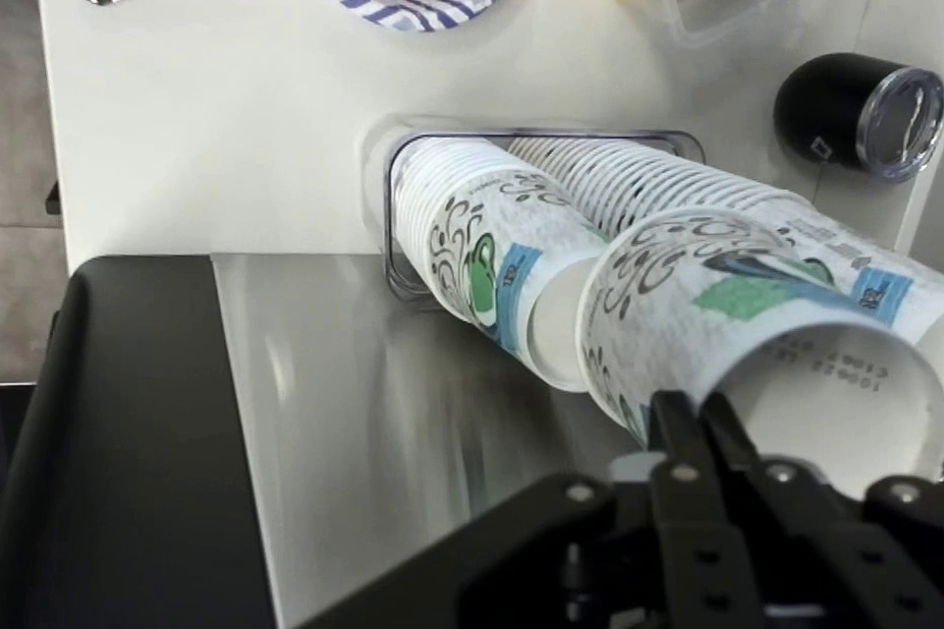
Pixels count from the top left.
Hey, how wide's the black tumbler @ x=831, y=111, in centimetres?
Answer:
Maybe 8.4 cm.
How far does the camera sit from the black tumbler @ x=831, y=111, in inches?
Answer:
That's 22.4 in.
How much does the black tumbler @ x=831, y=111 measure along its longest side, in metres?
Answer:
0.128 m end to end.
